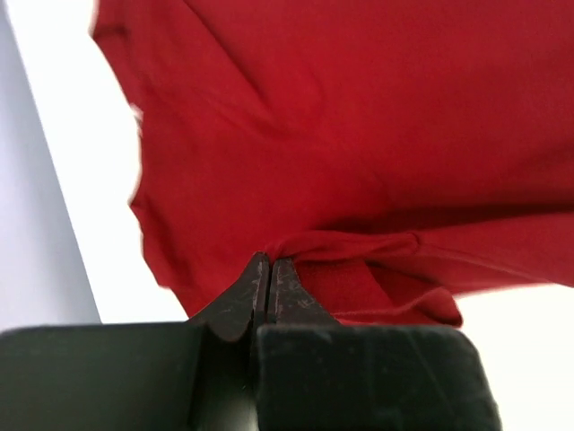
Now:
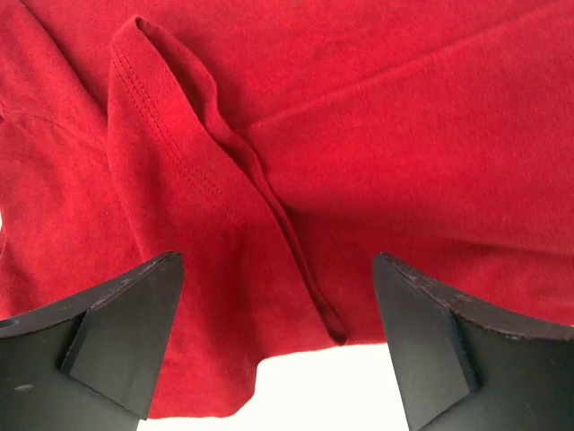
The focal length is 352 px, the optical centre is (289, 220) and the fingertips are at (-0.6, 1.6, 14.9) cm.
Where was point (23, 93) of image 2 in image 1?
[175, 70]
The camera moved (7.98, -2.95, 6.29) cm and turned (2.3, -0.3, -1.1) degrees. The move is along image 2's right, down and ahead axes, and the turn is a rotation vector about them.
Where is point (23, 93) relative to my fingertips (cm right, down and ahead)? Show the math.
Same point in image 1: (175, 70)
Lens distortion: small
With the camera's turn undone = (175, 70) rotated by (-2.3, 0.3, 1.1) degrees = (182, 85)
Disparity in x = 182 - 23 = 159 px
Pixels from centre = 182 - 289 = -107 px
Depth = (focal length × move right - pixels from centre × move ahead) / disparity = (352 × 7.98 - (-107) × 6.29) / 159 = (2808.96 - (-673.03)) / 159 = 3481.99 / 159 = 21.9 cm
Right of the camera ≈ -16.8 cm
Down from the camera ≈ -8.0 cm
Offset = (right, down, depth) - fingertips = (-16.8, -8.0, 21.9) - (-0.6, 1.6, 14.9) = (-16.2, -9.6, 7.0) cm
Between the fingers? no
